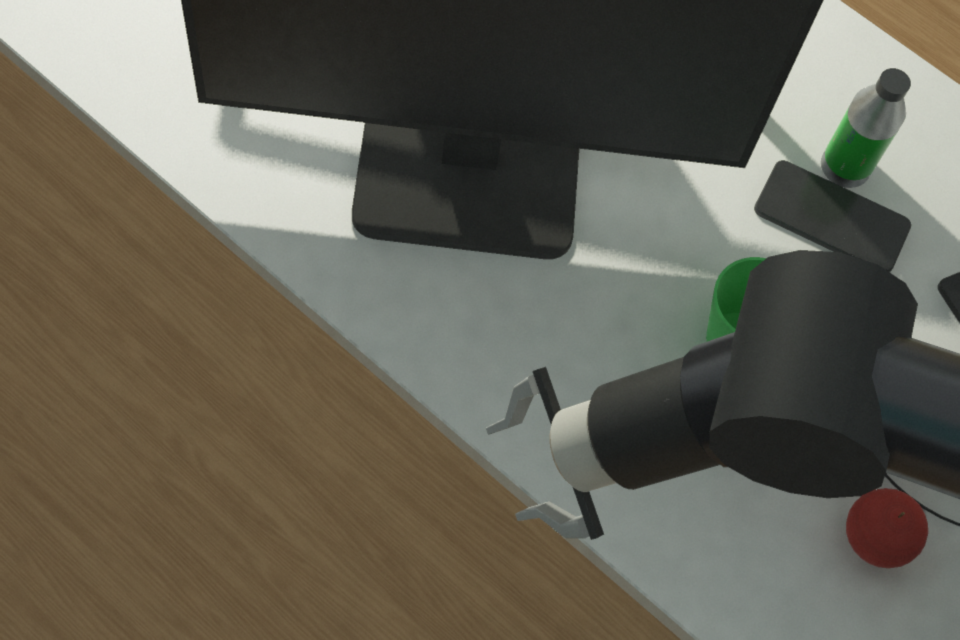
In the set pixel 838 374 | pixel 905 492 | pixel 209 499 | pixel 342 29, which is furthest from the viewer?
pixel 209 499

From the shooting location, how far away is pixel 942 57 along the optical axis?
2.490 meters

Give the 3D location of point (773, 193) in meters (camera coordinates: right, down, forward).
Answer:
(0.298, -0.128, 1.442)

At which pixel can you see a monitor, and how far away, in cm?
(498,90), 128.6 cm

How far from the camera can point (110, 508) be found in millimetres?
2017

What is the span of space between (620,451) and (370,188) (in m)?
0.575

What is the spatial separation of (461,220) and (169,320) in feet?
2.904

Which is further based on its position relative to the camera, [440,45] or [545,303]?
[545,303]

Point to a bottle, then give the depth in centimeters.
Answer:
(866, 130), 137.4 centimeters

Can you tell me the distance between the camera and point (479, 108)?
131.4cm

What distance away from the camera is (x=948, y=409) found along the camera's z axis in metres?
0.805

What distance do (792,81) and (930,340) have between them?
320mm

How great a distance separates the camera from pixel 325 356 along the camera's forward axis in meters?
2.147

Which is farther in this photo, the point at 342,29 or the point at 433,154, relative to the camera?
the point at 433,154

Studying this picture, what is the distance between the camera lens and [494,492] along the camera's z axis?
6.805 ft

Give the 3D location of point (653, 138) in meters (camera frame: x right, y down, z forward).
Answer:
(0.163, -0.170, 1.333)

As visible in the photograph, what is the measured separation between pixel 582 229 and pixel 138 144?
17.74 inches

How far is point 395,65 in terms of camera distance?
126.6cm

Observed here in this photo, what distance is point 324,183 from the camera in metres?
1.414
